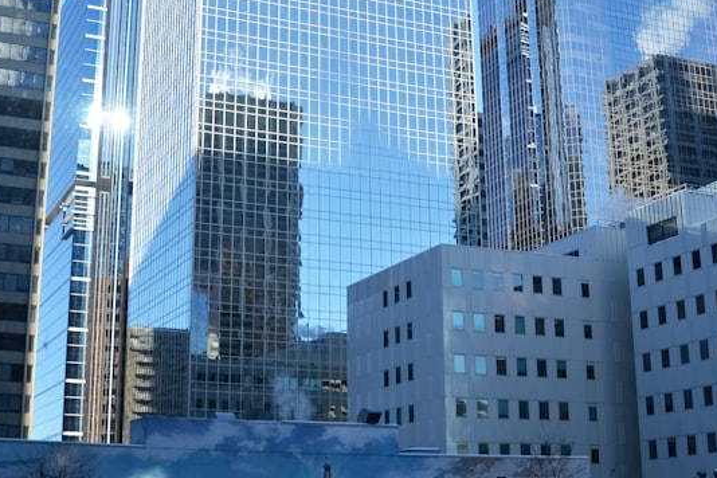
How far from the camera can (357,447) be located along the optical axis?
77012mm

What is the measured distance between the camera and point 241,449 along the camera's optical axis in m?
74.0

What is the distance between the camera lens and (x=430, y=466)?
76911 mm

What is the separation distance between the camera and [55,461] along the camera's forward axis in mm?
67560

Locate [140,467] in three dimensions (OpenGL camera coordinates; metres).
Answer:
(-13.05, -13.57, -69.87)

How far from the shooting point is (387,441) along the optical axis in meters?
78.1

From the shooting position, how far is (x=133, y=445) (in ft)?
231

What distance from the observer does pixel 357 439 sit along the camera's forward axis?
77.3 meters

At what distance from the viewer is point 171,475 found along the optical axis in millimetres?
70384

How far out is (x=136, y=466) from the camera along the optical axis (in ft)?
229

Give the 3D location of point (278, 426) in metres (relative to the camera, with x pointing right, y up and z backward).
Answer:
(-5.22, -12.00, -75.93)
